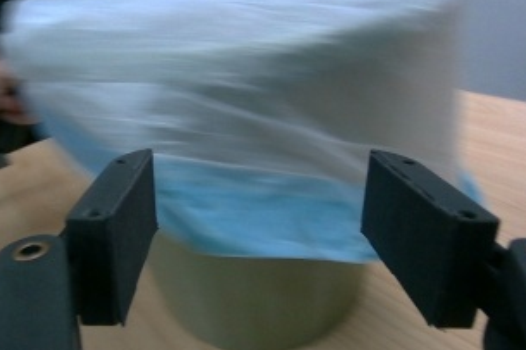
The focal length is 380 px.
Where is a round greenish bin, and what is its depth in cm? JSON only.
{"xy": [259, 302], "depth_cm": 20.7}
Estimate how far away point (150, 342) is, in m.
0.249
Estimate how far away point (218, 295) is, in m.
0.209
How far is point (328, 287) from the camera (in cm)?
21.6
